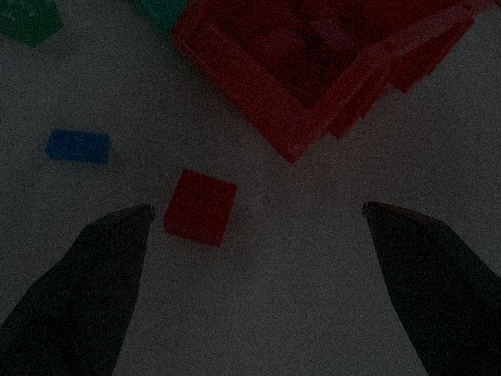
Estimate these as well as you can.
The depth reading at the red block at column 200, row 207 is 7 inches.
